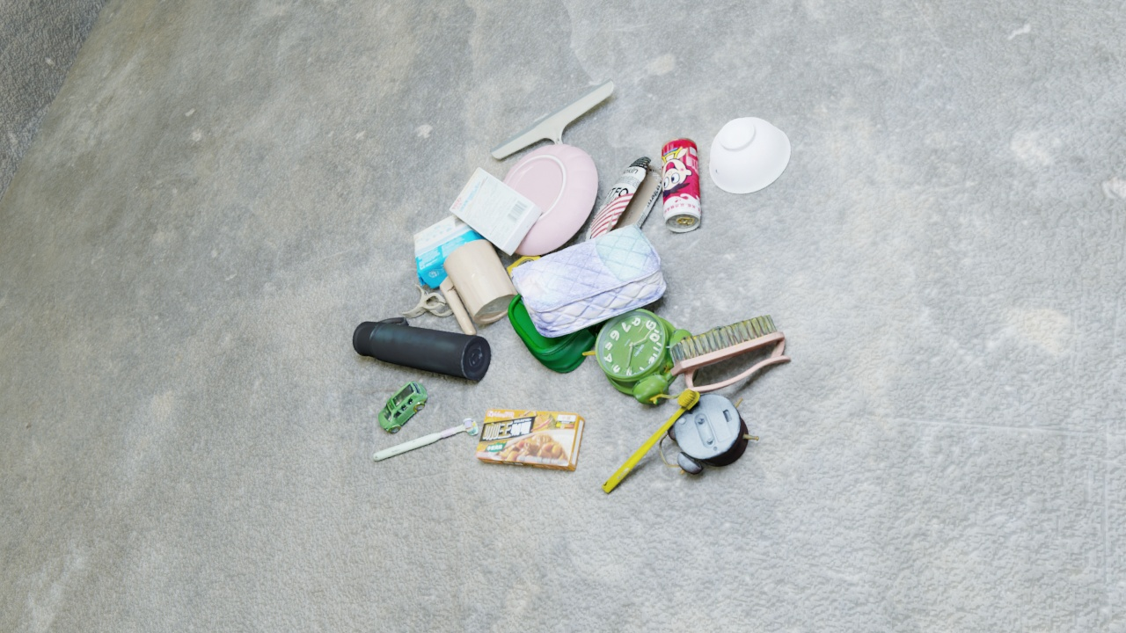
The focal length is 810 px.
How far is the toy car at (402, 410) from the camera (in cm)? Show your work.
Edges: (380, 426), (424, 386)
Physical size across the view ≈ 9.2 cm
Size in pixels = √((424 - 380)² + (426 - 386)²) = 59 px
Depth = focal length · physical size / size in pixels = 810 · 9.2 / 59 = 126.3 cm
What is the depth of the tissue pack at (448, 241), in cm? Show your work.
Edges: (470, 227), (419, 282)
Physical size across the view ≈ 12.2 cm
Size in pixels = √((470 - 419)² + (282 - 227)²) = 75 px
Depth = focal length · physical size / size in pixels = 810 · 12.2 / 75 = 131.8 cm
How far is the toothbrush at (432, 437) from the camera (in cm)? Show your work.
Edges: (374, 453), (477, 424)
Physical size across the view ≈ 16.1 cm
Size in pixels = √((477 - 374)² + (453 - 424)²) = 107 px
Depth = focal length · physical size / size in pixels = 810 · 16.1 / 107 = 121.9 cm
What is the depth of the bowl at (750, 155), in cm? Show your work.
Edges: (709, 155), (790, 155)
Physical size across the view ≈ 11.4 cm
Size in pixels = 790 - 709 = 81 px
Depth = focal length · physical size / size in pixels = 810 · 11.4 / 81 = 114.0 cm
